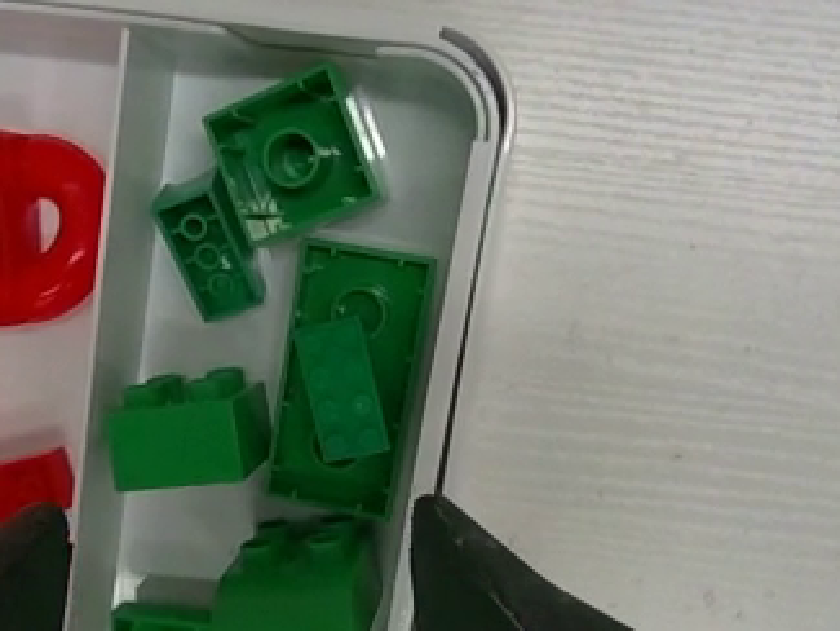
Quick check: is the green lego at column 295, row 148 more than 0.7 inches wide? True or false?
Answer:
True.
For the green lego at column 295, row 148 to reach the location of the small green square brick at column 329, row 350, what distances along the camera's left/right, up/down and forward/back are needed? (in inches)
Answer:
0.3 inches to the right; 1.8 inches down; 0.1 inches back.
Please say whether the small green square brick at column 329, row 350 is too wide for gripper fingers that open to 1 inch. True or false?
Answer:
False.
